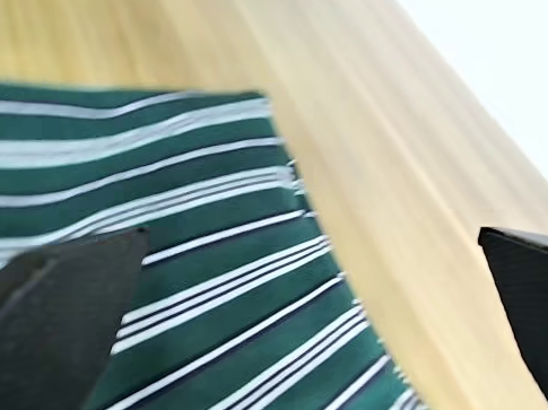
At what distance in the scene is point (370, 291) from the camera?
0.701 feet

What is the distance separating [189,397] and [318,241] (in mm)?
114

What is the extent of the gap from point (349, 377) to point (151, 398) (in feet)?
0.31

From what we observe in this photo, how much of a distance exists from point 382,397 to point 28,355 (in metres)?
0.16

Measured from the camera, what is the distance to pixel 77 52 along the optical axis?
0.655 ft

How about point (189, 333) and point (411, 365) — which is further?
point (411, 365)

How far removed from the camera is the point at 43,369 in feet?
0.21

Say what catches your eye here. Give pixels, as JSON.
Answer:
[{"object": "striped cloth", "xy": [142, 180]}]

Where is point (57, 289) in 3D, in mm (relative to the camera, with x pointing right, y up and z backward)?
(-40, -16, -64)

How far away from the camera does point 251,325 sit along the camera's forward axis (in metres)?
0.16

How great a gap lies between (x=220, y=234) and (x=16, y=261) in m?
0.11

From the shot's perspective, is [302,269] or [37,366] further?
[302,269]

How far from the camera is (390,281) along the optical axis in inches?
9.11

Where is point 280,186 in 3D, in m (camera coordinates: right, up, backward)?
(0.005, 0.012, -0.221)

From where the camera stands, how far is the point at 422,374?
7.72 inches

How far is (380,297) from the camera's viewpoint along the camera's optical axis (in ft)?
0.70

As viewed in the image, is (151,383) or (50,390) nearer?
(50,390)

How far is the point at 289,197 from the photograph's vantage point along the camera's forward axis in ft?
0.72
